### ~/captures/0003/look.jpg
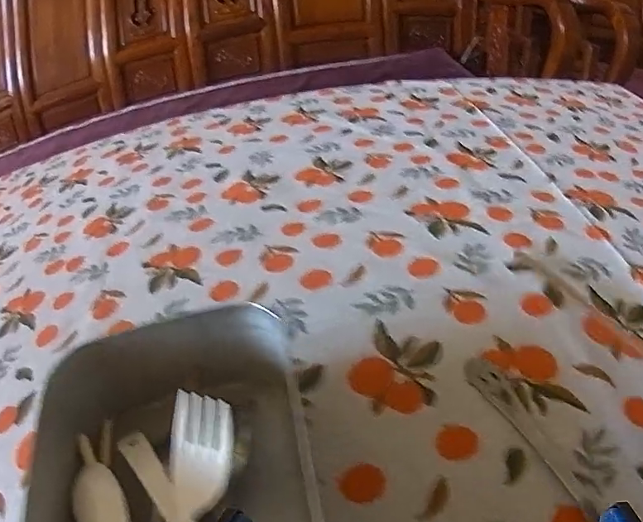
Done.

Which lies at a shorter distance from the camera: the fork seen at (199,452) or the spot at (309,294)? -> the fork seen at (199,452)
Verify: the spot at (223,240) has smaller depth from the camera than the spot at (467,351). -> no
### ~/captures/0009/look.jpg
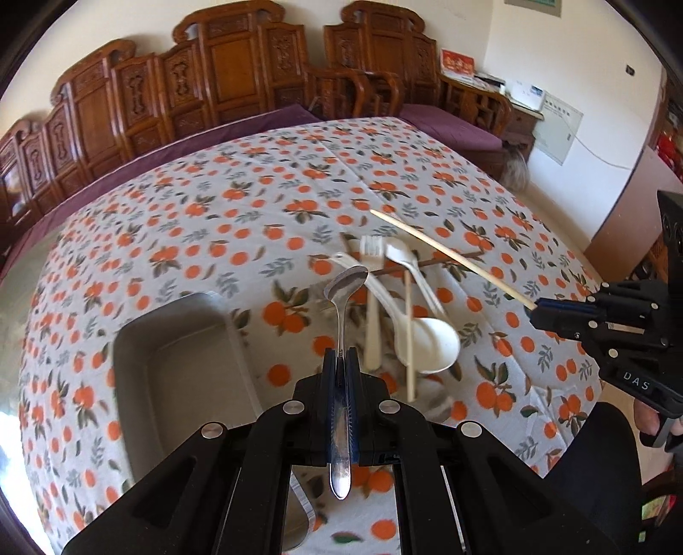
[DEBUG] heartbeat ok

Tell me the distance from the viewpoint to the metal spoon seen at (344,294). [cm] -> around 15.1 centimeters
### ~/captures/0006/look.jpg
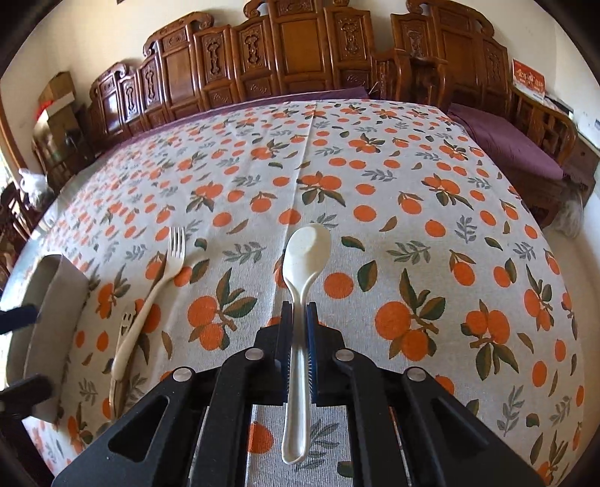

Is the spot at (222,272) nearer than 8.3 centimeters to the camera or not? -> no
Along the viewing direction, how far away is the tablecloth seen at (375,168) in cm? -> around 24.5 centimeters
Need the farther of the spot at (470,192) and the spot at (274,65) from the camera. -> the spot at (274,65)
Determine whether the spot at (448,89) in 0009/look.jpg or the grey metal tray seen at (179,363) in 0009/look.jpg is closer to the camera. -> the grey metal tray seen at (179,363) in 0009/look.jpg
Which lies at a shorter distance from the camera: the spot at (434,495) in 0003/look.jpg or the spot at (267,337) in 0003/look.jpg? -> the spot at (434,495) in 0003/look.jpg
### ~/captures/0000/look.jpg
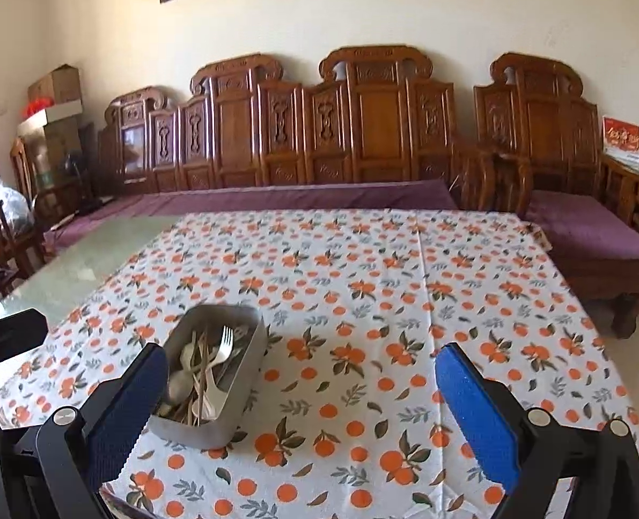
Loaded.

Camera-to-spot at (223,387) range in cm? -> around 39.5 centimeters
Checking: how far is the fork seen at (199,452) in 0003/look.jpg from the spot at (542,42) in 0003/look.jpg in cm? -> around 92.1 centimeters
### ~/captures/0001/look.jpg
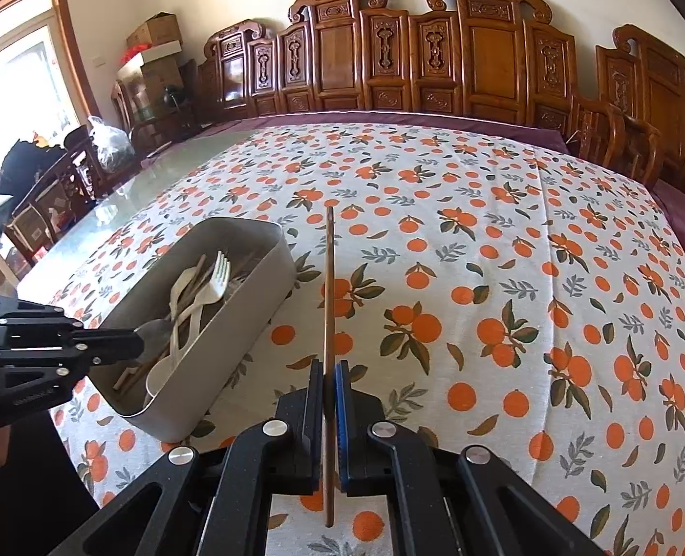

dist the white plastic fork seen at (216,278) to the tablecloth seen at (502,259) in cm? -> around 27.1 centimeters
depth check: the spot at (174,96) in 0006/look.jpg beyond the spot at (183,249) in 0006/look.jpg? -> yes
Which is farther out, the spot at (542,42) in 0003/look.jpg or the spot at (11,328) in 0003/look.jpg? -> the spot at (542,42) in 0003/look.jpg
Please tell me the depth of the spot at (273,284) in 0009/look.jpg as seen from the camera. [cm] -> around 27.4 centimeters
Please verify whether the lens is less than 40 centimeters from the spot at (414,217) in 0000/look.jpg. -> no
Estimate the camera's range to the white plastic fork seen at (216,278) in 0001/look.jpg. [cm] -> around 24.8 centimeters
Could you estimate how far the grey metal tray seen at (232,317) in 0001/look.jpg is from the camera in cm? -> around 20.8 centimeters
